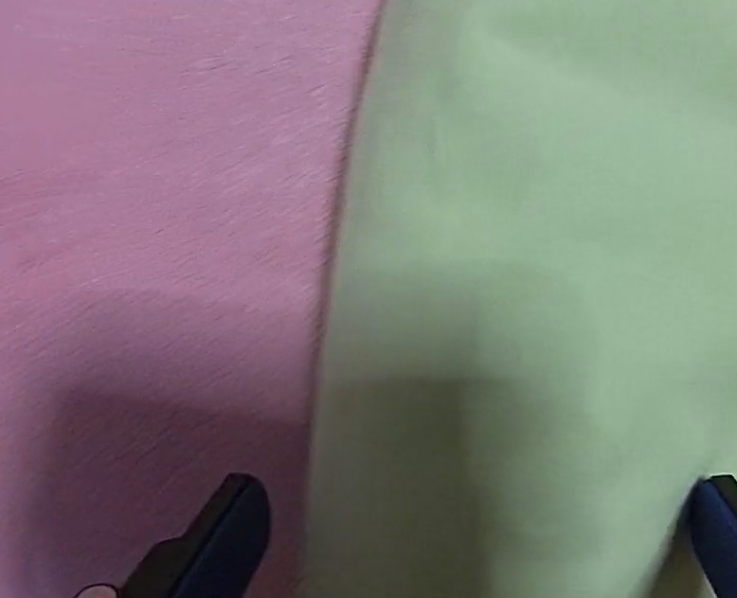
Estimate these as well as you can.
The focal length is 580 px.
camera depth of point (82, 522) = 0.101m
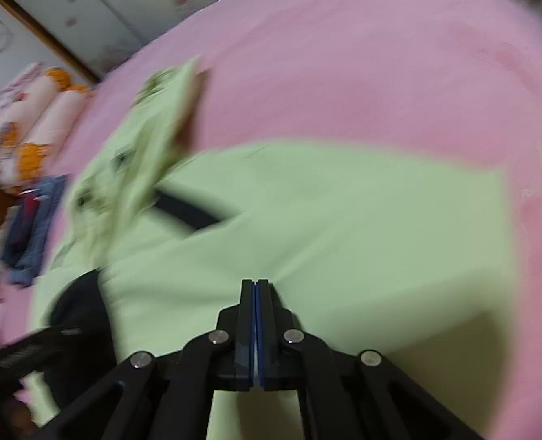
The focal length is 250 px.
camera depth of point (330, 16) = 0.265m
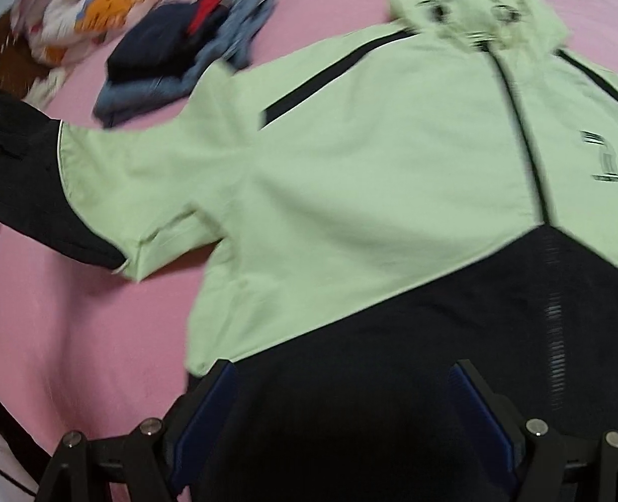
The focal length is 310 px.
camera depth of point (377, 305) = 0.201m
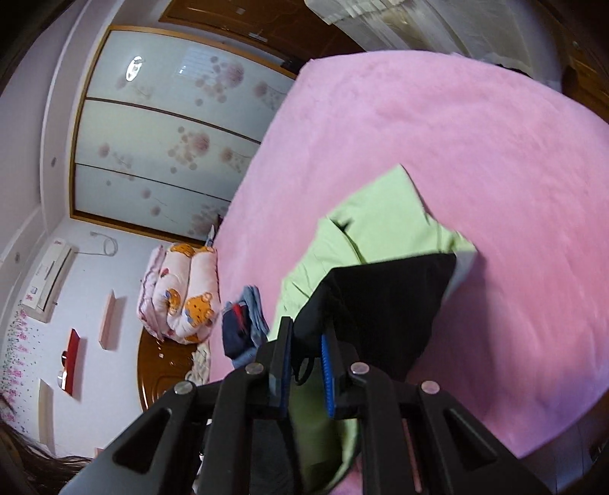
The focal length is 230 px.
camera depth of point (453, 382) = 0.242m
